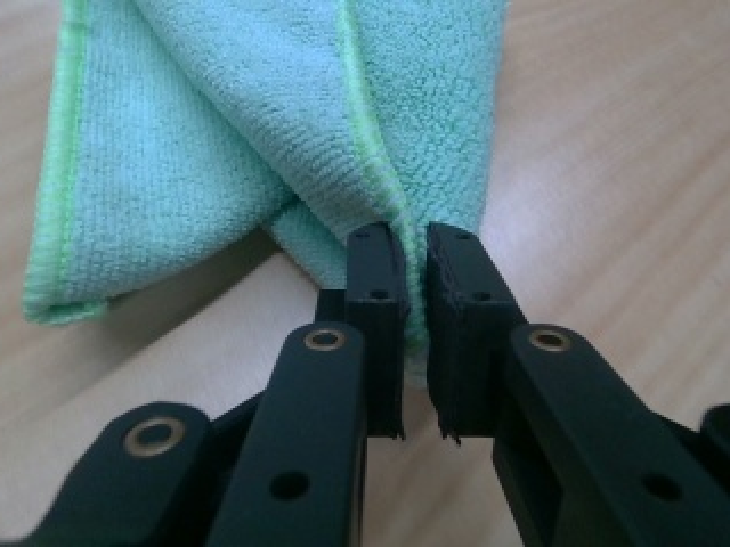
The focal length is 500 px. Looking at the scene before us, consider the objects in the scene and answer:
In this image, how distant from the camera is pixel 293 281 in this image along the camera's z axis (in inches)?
5.52

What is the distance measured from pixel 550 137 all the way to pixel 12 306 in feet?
0.56

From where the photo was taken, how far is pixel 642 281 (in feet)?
0.47

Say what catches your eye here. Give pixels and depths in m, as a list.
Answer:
- cloth (270, 126): 0.113 m

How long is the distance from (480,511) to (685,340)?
77mm

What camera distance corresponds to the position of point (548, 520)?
66mm

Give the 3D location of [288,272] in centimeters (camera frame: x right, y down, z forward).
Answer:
(-2.2, 0.0, 14.1)

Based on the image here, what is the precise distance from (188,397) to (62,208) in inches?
2.12

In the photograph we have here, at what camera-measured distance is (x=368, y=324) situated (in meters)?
0.08

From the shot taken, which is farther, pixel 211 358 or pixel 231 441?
pixel 211 358

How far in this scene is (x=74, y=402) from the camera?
12.6 centimetres

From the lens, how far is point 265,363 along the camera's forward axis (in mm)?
131

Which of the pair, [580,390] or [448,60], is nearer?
[580,390]

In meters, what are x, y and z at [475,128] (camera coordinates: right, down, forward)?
(0.031, -0.040, 0.137)

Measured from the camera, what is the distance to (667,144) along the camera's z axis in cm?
16.8

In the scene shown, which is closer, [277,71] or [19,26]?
[277,71]

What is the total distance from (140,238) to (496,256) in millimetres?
96

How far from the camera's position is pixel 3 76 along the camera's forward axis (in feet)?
0.56
